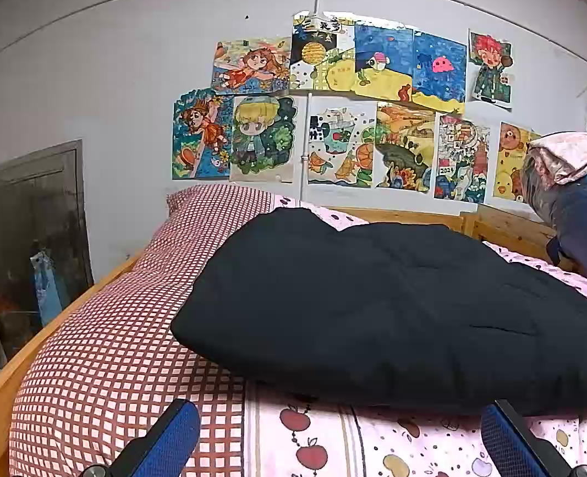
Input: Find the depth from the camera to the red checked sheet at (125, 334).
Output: Along the camera's viewing axis, the red checked sheet at (125, 334) is 10.8 in out.
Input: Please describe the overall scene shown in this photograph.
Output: The photograph shows a bed with patterned bedding, on which a large, dark, padded item is lying. Colourful pictures are displayed on the pale wall behind the bed. Two gripper fingers are visible at the lower edge of the view.
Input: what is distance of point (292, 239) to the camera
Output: The estimated depth of point (292, 239) from the camera is 10.0 in.
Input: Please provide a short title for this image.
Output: Dark Padded Item on a Patterned Bed
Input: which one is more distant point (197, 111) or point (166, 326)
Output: Given point (197, 111) and point (166, 326), the farther one from the lens is point (197, 111).
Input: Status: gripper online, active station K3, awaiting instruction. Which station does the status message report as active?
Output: The status message reports that the active station is K3.
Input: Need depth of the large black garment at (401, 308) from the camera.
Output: From the lens, the large black garment at (401, 308) is about 8.0 in away.
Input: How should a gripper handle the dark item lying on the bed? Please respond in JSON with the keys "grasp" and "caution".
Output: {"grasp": "Pinch a loose edge or fold of the soft material and lift slowly", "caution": "Avoid catching the bedding underneath"}
